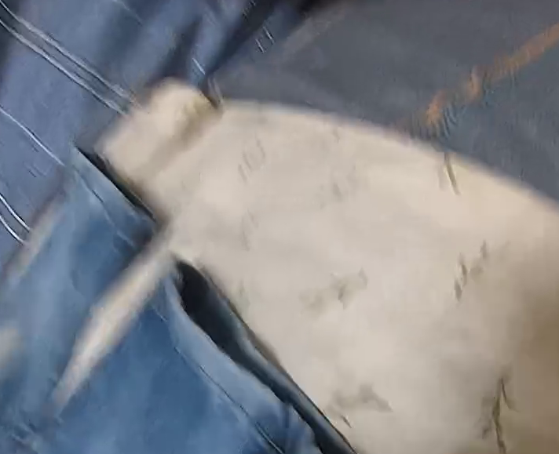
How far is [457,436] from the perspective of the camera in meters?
0.15

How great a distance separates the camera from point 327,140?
26.4 cm

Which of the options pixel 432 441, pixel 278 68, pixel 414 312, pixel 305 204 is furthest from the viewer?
pixel 278 68

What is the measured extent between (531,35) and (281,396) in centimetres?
23.6

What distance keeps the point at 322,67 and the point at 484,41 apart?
0.369ft

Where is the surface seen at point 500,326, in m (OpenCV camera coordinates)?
(0.080, 0.032, 0.158)

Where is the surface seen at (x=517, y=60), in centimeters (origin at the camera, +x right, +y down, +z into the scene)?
(12.6, -9.7, 22.7)

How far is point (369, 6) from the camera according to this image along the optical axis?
0.35 metres

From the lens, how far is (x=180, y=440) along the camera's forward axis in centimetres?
18.4

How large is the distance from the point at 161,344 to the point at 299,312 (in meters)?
0.07

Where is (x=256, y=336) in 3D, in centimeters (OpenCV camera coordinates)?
(-1.0, 4.8, 20.5)

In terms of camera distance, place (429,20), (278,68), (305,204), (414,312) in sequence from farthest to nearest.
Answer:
(278,68)
(429,20)
(305,204)
(414,312)

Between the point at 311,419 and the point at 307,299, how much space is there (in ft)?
0.18

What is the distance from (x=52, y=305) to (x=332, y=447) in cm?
23.2

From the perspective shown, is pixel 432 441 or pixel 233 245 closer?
pixel 432 441

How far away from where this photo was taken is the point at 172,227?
0.29 meters

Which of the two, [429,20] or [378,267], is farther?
[429,20]

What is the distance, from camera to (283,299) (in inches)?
8.30

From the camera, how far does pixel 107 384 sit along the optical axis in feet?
0.72

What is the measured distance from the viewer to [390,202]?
0.21 m

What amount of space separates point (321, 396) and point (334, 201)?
3.79 inches

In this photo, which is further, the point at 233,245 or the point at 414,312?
the point at 233,245

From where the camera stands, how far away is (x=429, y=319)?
17.3 cm
